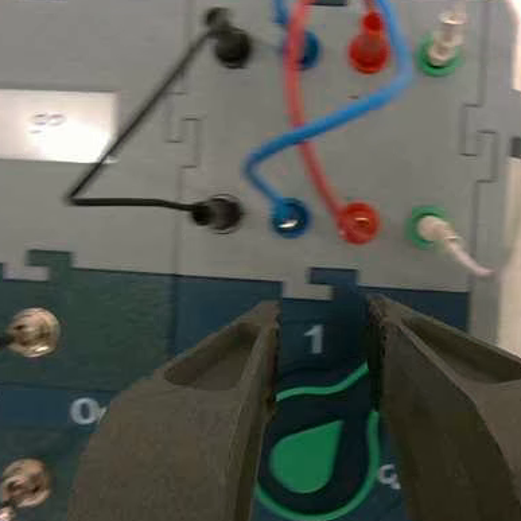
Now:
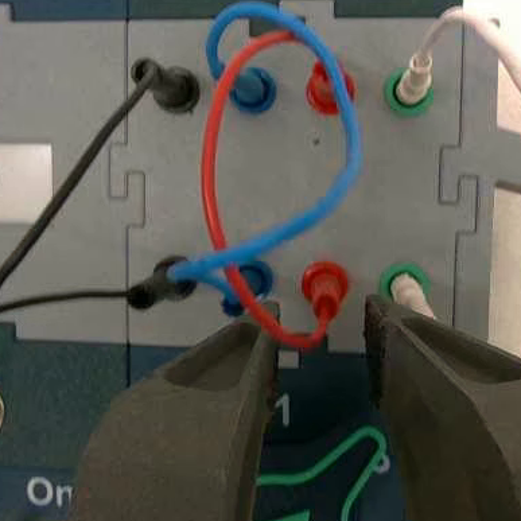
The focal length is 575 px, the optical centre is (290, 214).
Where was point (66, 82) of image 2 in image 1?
[133, 38]
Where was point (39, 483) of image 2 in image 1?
[84, 404]
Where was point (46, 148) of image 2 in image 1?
[111, 97]
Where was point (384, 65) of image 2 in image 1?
[417, 32]
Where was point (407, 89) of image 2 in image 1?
[439, 50]
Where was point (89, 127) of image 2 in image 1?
[152, 78]
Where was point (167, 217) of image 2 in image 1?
[218, 160]
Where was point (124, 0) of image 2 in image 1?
out of view
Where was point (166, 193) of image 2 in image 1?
[217, 138]
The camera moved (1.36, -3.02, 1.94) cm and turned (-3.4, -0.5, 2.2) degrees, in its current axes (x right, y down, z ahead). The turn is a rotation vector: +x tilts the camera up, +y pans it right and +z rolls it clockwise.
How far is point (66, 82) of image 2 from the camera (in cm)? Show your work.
In image 1: (133, 38)
Lens distortion: small
Corrected for the turn = (133, 38) rotated by (3.4, 0.5, -2.2) degrees = (128, 7)
Disparity in y = 7 − 82 = -75 px
Pixels from centre = 7 − 214 = -207 px
Depth = (focal length × move down − pixels from centre × move ahead) ÷ disparity = (575 × (-3.02) − (-207) × 1.94) ÷ (-75) = (-1736.5 − (-401.58)) ÷ (-75) = -1334.92 ÷ (-75) = 17.8 cm
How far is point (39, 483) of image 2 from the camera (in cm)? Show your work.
In image 1: (84, 404)
Lens distortion: small
Corrected for the turn = (84, 404) rotated by (3.4, 0.5, -2.2) degrees = (100, 374)
Disparity in y = 374 − 483 = -109 px
Pixels from centre = 374 − 214 = 160 px
Depth = (focal length × move down − pixels from centre × move ahead) ÷ disparity = (575 × (-3.02) − 160 × 1.94) ÷ (-109) = (-1736.5 − 310.4) ÷ (-109) = -2046.9 ÷ (-109) = 18.8 cm
